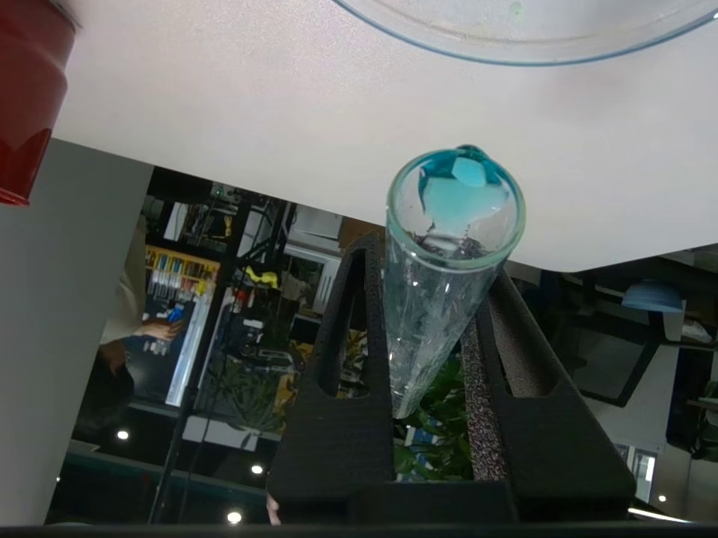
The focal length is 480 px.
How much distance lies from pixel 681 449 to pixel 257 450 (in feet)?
8.656

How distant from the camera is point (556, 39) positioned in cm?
10.0

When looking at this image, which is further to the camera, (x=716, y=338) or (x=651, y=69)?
(x=716, y=338)

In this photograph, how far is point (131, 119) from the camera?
0.365m

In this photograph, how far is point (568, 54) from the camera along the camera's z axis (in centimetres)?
10.0

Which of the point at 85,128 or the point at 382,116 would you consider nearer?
the point at 382,116

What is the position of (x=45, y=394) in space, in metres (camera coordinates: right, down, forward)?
(-0.468, 0.187, 0.736)

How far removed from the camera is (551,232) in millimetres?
366

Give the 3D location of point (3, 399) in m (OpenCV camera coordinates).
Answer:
(-0.459, 0.169, 0.638)

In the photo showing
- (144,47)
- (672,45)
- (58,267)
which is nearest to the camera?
(672,45)

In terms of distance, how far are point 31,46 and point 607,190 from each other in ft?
0.945

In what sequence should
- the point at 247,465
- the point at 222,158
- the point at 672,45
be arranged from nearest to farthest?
the point at 672,45
the point at 222,158
the point at 247,465

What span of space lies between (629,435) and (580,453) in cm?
331.1

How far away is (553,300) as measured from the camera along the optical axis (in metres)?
1.994

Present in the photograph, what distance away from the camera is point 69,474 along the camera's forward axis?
352.1cm

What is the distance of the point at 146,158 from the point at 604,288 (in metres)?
1.849

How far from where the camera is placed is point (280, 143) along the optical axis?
32.9cm

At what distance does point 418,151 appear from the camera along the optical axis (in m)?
0.278

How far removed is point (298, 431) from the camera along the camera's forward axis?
0.078 m

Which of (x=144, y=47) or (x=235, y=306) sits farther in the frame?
(x=235, y=306)

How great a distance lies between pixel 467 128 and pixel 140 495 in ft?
13.339

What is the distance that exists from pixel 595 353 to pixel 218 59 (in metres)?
2.123

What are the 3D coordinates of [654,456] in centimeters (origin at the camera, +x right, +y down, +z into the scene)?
(182.9, 115.8, 289.2)
